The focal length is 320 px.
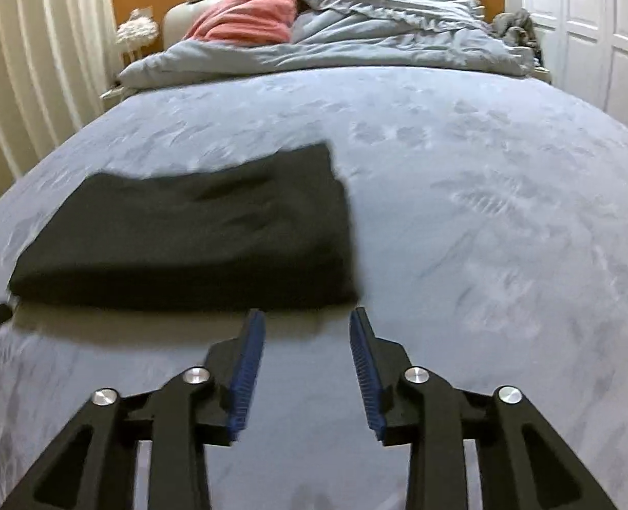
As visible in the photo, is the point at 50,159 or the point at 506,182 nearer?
the point at 506,182

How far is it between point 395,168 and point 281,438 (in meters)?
0.300

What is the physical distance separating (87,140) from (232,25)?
0.706 m

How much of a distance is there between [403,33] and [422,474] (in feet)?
4.603

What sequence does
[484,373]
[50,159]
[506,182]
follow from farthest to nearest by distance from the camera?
[50,159] > [506,182] > [484,373]

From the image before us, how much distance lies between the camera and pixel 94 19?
1222 millimetres

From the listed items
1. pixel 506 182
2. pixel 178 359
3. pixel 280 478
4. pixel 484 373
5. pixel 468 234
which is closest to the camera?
pixel 280 478

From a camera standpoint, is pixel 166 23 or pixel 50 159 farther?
pixel 166 23

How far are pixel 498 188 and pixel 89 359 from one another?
0.416 metres

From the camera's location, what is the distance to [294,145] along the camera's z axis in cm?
41.0

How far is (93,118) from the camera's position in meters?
1.410

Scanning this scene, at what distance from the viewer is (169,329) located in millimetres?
203

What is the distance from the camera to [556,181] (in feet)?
1.002

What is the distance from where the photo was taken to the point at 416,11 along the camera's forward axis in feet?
3.276

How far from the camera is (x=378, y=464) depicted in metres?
0.134

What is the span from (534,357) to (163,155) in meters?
0.523

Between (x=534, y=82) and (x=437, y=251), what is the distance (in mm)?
1075

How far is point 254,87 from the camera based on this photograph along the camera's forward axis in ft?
2.414

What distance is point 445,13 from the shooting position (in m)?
0.993

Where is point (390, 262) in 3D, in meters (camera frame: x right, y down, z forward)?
(0.059, 0.006, 0.238)

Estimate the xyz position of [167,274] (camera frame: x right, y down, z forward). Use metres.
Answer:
(-0.099, 0.014, 0.198)

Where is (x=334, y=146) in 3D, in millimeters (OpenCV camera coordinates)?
(28, -142, 400)

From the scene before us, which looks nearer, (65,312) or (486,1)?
(65,312)
